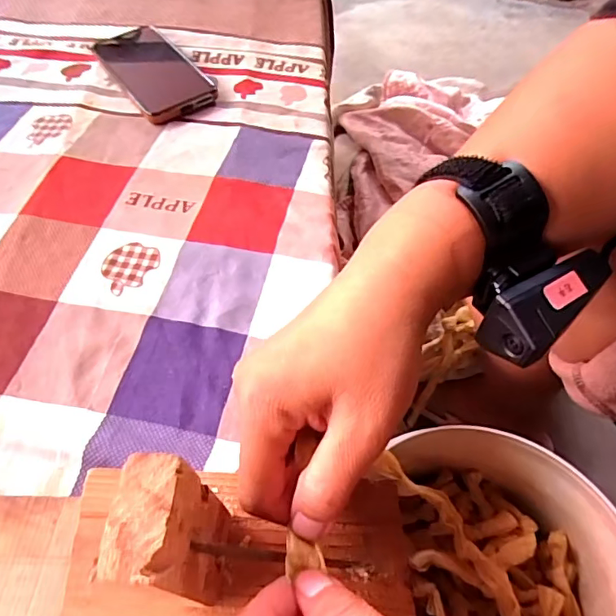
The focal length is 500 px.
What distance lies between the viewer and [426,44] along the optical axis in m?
1.329

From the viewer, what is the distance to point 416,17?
1.387 metres

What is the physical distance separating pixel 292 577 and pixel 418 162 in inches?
28.54

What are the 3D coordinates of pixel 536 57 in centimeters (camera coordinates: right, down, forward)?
(54.9, -60.1, 120.3)

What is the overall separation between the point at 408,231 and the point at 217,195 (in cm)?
25.6

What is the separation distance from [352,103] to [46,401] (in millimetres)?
888

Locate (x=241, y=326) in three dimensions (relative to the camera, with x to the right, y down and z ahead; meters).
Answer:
(-0.048, 0.013, 0.363)

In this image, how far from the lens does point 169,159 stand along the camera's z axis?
0.464 metres

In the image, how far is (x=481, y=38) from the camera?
131.9 centimetres

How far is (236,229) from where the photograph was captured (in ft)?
1.360

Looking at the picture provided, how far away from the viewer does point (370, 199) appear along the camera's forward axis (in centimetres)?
79.7

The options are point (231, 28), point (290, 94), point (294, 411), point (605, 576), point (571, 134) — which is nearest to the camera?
point (294, 411)

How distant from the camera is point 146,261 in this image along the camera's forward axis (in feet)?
1.306

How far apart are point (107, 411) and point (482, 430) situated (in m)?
0.308

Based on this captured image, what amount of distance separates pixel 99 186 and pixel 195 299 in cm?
15.9

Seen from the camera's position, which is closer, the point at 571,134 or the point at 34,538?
the point at 571,134

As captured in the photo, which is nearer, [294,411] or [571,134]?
[294,411]

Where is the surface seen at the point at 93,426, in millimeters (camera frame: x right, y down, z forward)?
(-136, 75, 318)

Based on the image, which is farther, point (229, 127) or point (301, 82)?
point (301, 82)

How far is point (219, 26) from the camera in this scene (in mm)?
594

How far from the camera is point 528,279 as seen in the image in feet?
0.762

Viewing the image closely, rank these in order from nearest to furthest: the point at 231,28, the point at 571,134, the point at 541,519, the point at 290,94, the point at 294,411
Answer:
the point at 294,411
the point at 571,134
the point at 541,519
the point at 290,94
the point at 231,28

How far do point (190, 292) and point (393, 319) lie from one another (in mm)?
211
